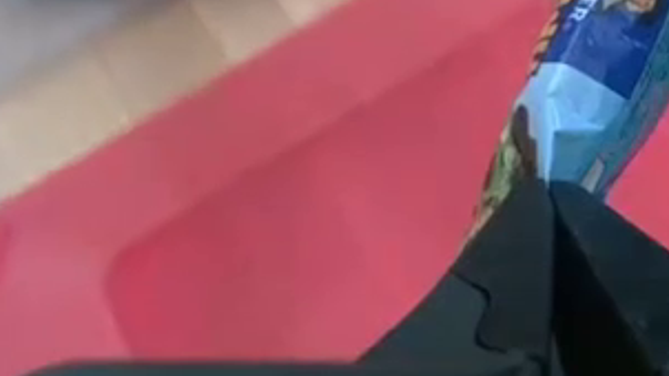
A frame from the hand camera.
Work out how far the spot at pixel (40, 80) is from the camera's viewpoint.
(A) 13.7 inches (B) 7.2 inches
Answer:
(A) 13.7 inches
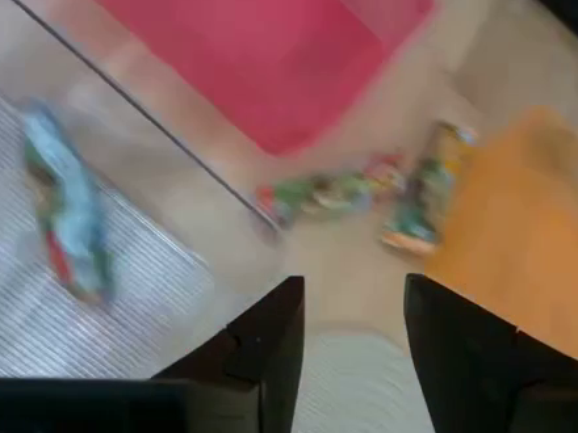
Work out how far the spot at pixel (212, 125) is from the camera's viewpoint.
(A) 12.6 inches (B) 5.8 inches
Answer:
(A) 12.6 inches
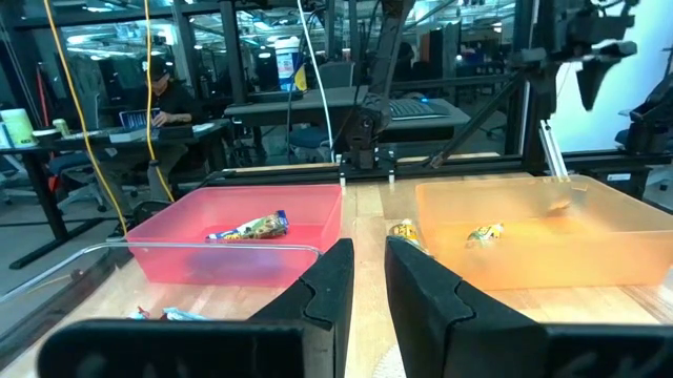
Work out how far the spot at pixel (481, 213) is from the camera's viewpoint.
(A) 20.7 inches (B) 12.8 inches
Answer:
(A) 20.7 inches
